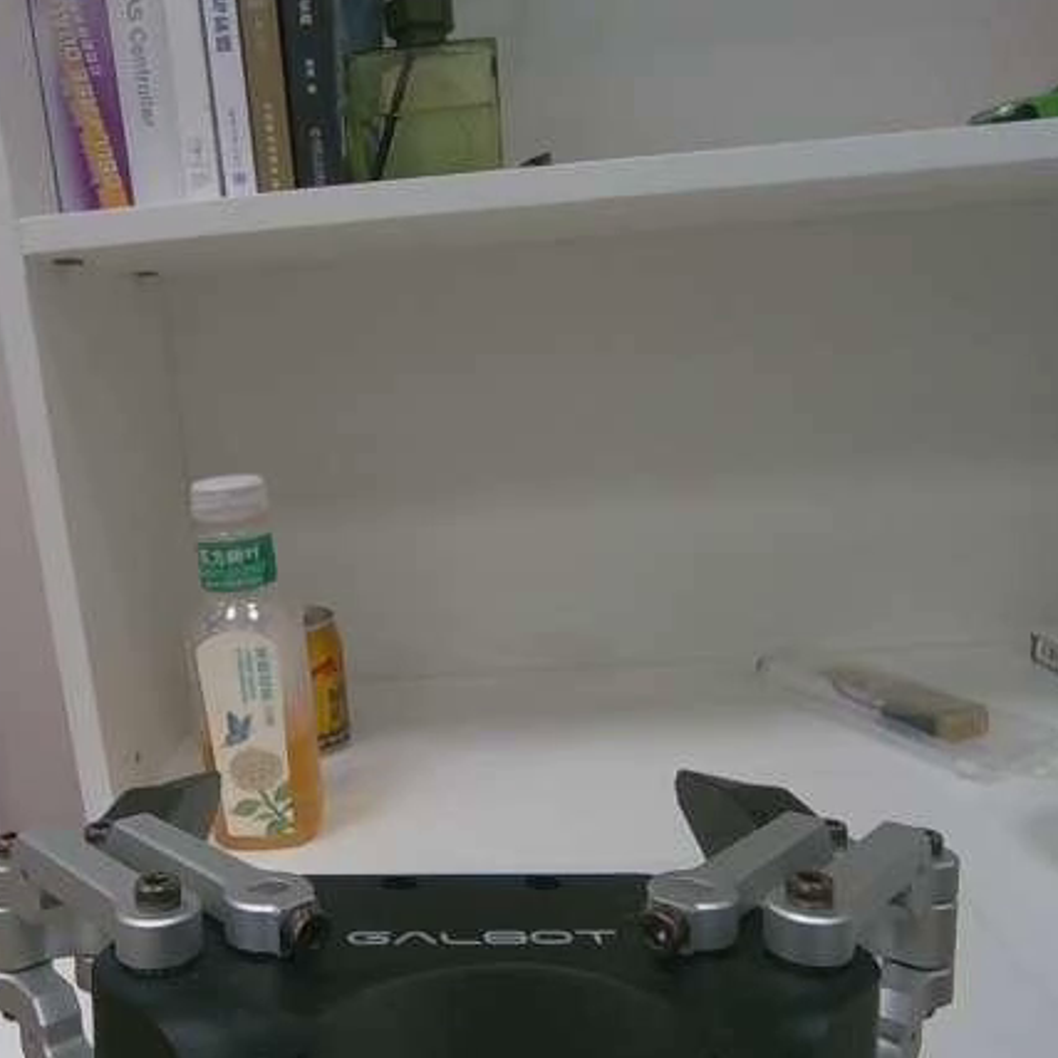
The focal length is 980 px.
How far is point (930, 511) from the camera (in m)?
0.732
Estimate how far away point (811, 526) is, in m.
0.740
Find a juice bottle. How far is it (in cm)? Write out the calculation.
Location: (251, 657)
Endpoints: (225, 476), (274, 845)
Size in pixels = sqrt((274 - 225)^2 + (845 - 476)^2) = 372 px
Actual size ≈ 20.2 cm
Distance = focal length * actual size / size in pixels = 980 * 20.2 / 372 = 53.2 cm
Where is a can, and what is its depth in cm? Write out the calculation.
Location: (333, 707)
Endpoints: (321, 605), (334, 750)
Size in pixels = sqrt((334 - 321)^2 + (750 - 605)^2) = 146 px
Actual size ≈ 9.8 cm
Distance = focal length * actual size / size in pixels = 980 * 9.8 / 146 = 65.8 cm
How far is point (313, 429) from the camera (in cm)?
74.3
